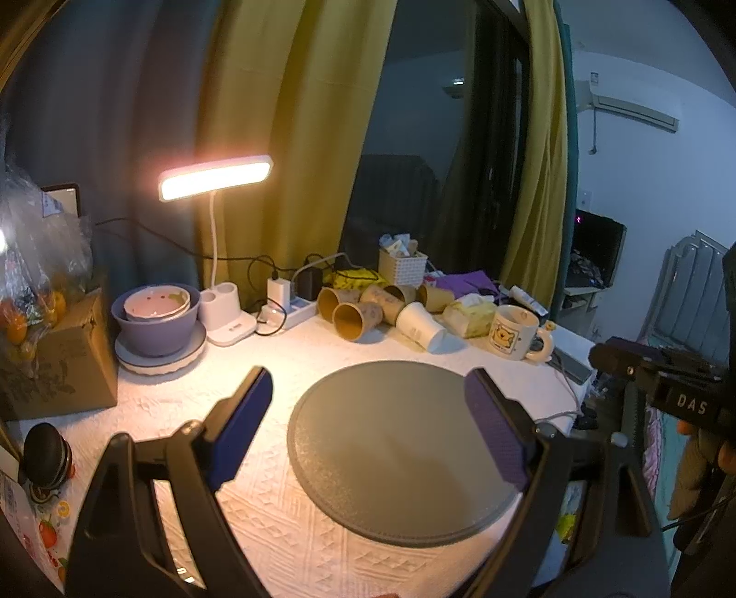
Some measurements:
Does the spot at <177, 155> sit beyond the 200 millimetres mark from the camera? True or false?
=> True.
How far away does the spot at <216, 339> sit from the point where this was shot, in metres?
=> 0.450 metres.
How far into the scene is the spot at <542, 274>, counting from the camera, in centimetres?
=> 114.2 centimetres.
